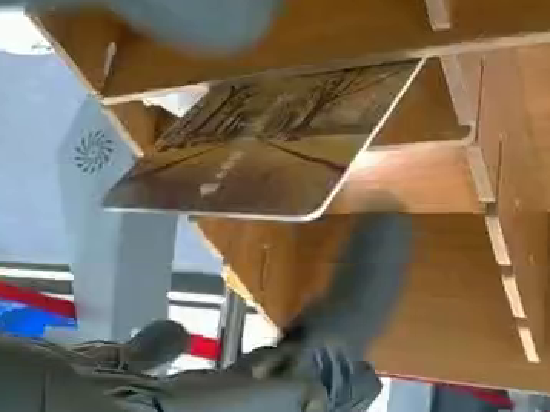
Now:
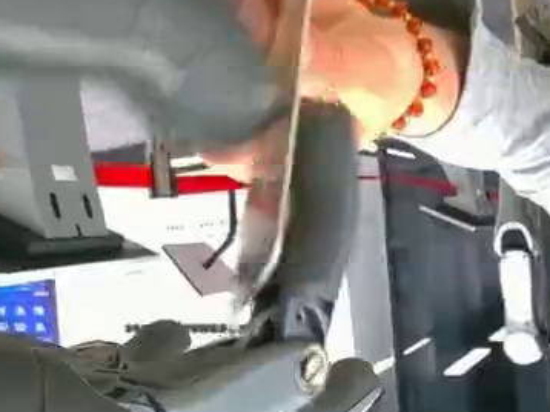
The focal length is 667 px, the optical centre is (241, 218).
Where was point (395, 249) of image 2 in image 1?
out of view
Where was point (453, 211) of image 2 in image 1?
out of view
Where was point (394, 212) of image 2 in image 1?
[441, 400]
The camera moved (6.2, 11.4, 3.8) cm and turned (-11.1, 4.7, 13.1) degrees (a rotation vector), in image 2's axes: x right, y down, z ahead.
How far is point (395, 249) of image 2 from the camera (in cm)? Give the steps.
Match in image 1: out of view, so can't triangulate
Estimated depth: about 632.5 cm
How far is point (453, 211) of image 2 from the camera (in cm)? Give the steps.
Match in image 1: out of view, so can't triangulate
Estimated depth: about 343.9 cm
